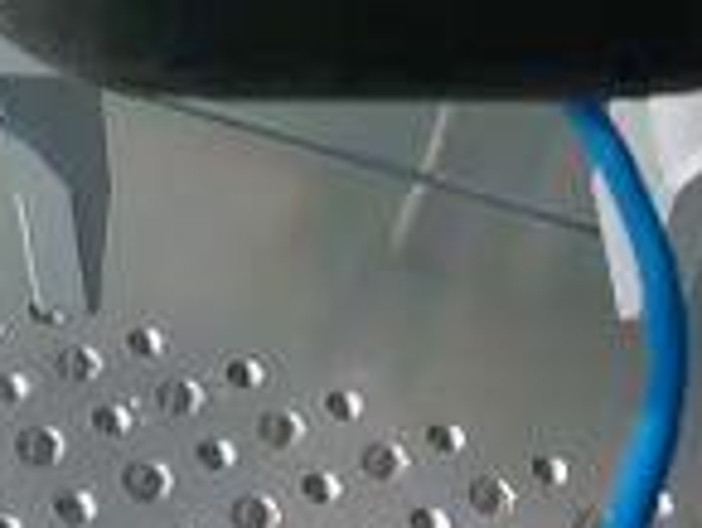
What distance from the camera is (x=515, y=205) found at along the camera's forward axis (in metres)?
0.329

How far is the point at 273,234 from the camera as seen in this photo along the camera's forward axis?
12.08 inches

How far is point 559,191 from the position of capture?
335 millimetres

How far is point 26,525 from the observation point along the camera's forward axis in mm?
249

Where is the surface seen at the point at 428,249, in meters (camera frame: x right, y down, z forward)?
(0.016, -0.003, 0.313)

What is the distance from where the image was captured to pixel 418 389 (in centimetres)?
28.7

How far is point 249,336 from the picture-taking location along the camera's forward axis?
0.287 m

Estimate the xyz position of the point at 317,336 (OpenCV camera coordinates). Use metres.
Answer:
(-0.007, 0.014, 0.291)

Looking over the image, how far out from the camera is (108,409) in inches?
10.60

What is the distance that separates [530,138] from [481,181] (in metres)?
0.021

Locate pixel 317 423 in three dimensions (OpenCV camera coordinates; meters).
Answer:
(-0.006, 0.030, 0.276)

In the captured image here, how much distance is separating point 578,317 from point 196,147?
3.52 inches

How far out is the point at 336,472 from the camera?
27.0 centimetres

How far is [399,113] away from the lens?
34.2cm

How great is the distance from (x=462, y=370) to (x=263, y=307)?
0.135ft
